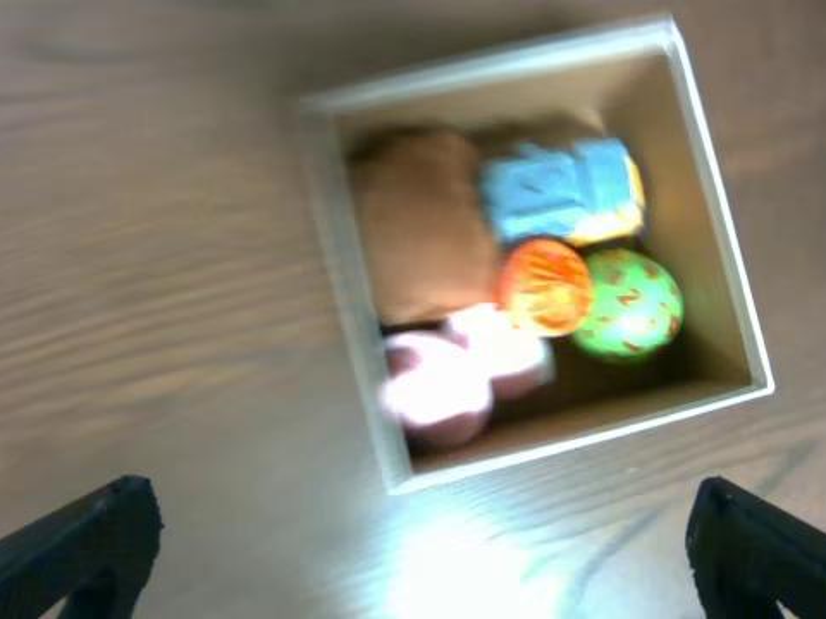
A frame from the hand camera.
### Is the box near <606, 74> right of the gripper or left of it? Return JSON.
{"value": "right"}

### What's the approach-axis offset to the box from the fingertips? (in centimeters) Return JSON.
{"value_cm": 26.8}

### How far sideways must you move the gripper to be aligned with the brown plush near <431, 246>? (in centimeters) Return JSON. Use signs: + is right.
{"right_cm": 1.0}

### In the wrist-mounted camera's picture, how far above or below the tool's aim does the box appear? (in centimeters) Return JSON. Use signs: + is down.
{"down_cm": -5.3}

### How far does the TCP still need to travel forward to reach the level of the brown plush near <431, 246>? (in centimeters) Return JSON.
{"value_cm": 20.3}

